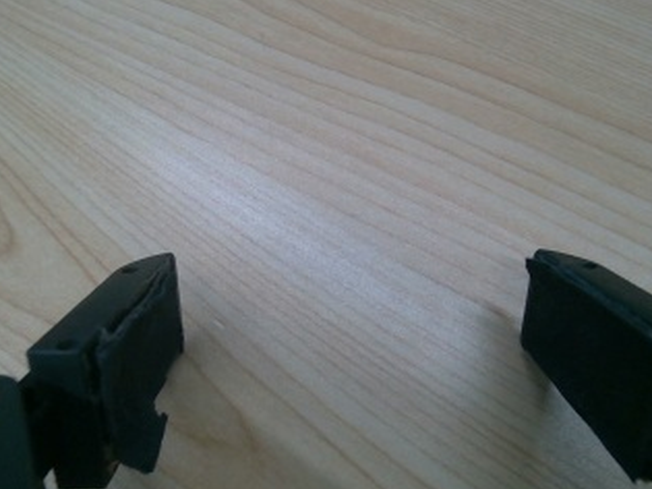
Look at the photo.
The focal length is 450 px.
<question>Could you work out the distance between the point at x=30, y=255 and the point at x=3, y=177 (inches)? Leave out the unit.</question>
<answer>1.2</answer>
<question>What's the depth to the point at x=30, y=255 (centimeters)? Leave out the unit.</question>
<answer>11.8</answer>
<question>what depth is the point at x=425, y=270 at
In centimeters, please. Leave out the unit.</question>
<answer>12.0</answer>
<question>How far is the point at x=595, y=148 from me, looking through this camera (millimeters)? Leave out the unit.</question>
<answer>138</answer>
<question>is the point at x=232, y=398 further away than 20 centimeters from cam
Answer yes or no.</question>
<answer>no</answer>
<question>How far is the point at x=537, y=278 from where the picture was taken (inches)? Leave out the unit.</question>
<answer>3.5</answer>
